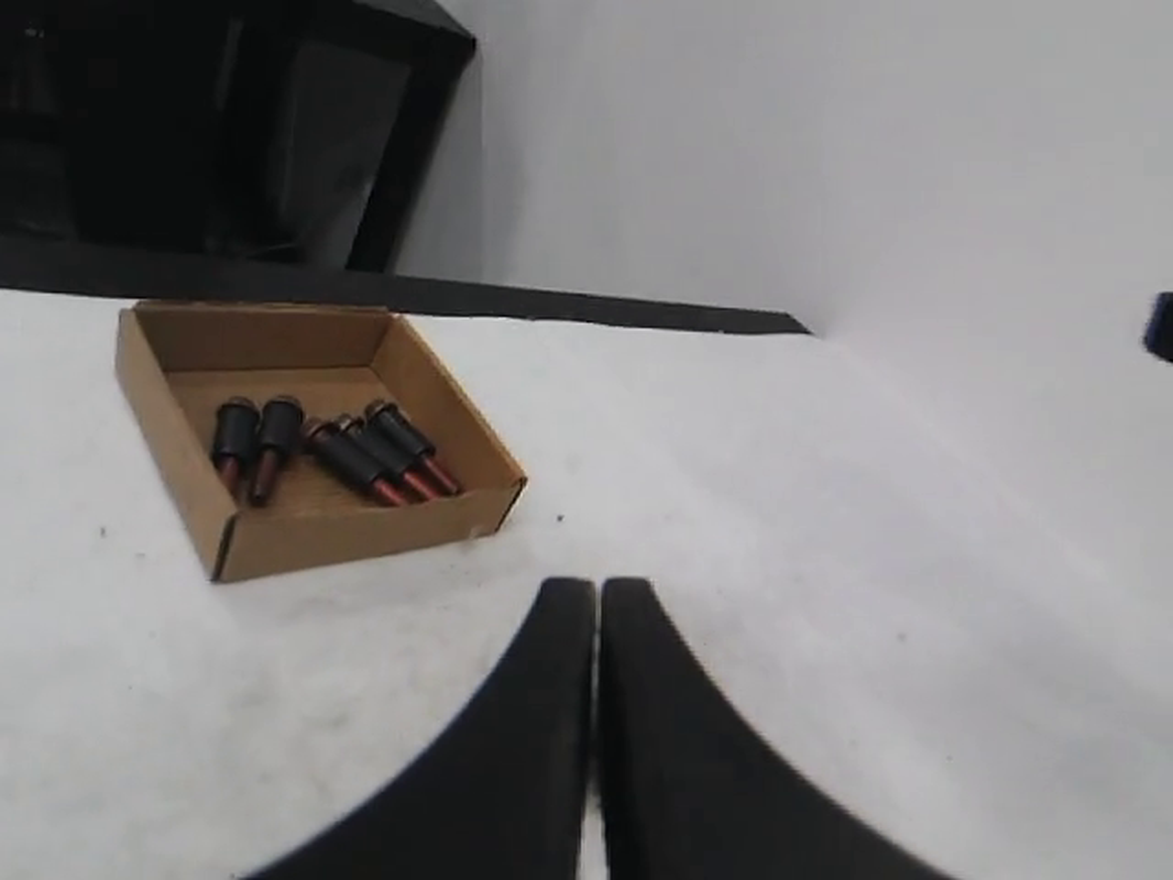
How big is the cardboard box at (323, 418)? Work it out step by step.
Real size: about 15.8 cm
Edges: (151, 448), (463, 394)
Size in pixels = sqrt((463 - 151)^2 + (448 - 394)^2) = 317 px
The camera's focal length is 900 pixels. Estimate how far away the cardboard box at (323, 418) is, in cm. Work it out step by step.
Depth = focal length * real size / size in pixels = 900 * 15.8 / 317 = 44.9 cm
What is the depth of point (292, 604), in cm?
38.9
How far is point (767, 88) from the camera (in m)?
0.988
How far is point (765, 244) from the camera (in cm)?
100.7
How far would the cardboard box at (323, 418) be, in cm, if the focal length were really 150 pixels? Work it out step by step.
Depth = focal length * real size / size in pixels = 150 * 15.8 / 317 = 7.5 cm
